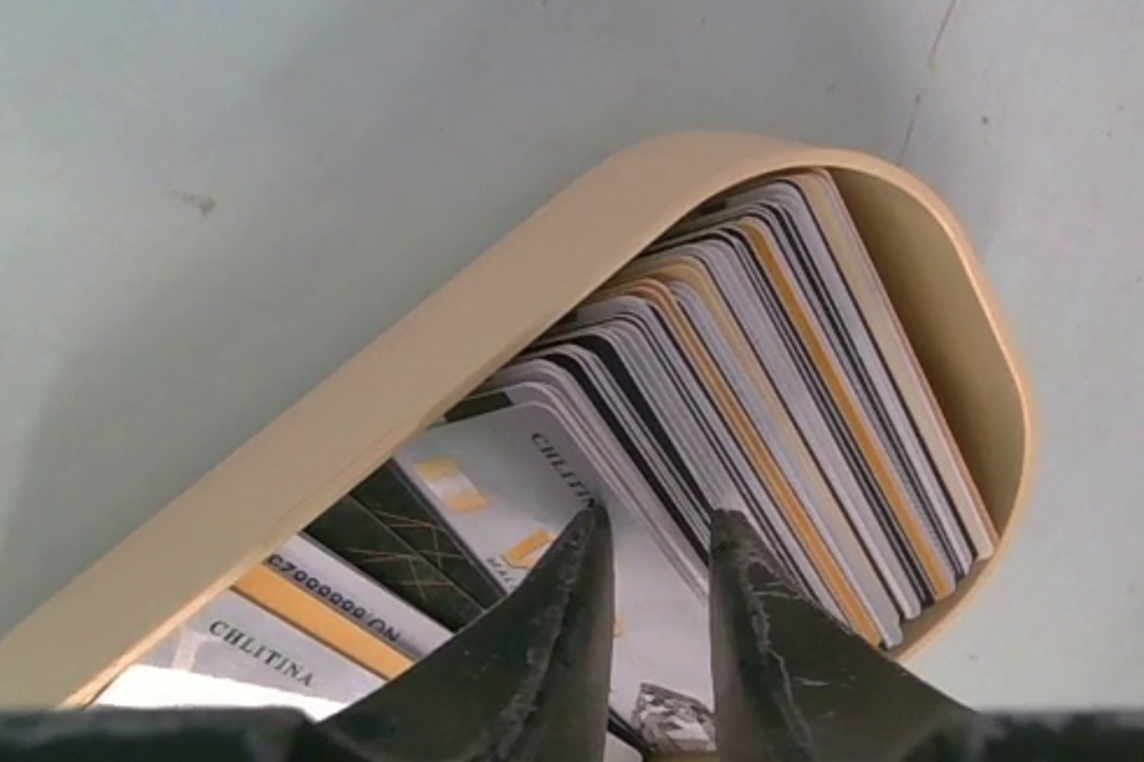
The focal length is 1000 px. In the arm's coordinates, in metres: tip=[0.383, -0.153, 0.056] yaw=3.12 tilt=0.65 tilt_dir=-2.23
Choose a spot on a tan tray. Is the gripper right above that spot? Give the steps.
Tan tray: at (530, 280)
Where the gripper would land: (646, 519)
Gap right in the picture: about -0.014 m
Gap up in the picture: about 0.037 m
Picture right, in the arm's axes = (cos(yaw), sin(yaw)) = (cos(3.12), sin(3.12)) = (-1.000, 0.022)
Picture up, in the arm's axes = (-sin(yaw), cos(yaw)) = (-0.022, -1.000)
Move = gap right * picture right + gap up * picture up = -0.014 * (-1.000, 0.022) + 0.037 * (-0.022, -1.000) = (0.013, -0.037) m
Goal = tip + move = (0.383, -0.153) + (0.013, -0.037) = (0.396, -0.190) m
Length of the move = sqrt(0.013^2 + (-0.037)^2) = 0.039 m
Lined up (within 0.02 m)? 0.039 >= 0.02, so no
